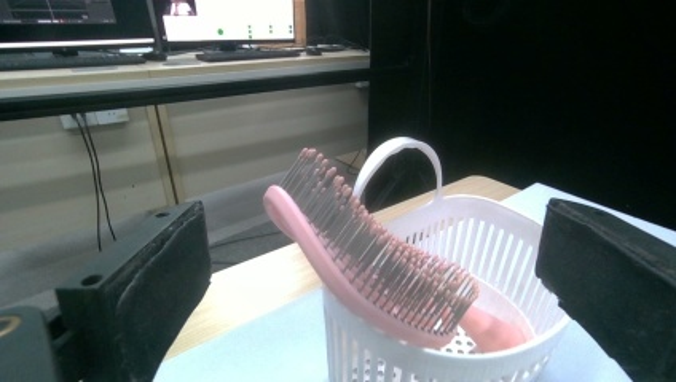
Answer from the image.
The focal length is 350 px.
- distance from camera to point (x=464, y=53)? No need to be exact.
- 1.3 m.
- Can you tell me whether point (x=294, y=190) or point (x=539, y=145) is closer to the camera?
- Point (x=294, y=190).
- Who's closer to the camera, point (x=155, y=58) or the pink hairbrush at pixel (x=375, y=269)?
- The pink hairbrush at pixel (x=375, y=269).
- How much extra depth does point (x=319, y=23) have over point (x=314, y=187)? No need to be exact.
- 1.8 m.
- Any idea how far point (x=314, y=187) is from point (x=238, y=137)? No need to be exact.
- 1.3 m.
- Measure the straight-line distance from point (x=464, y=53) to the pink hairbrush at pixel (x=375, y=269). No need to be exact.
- 1.4 m.
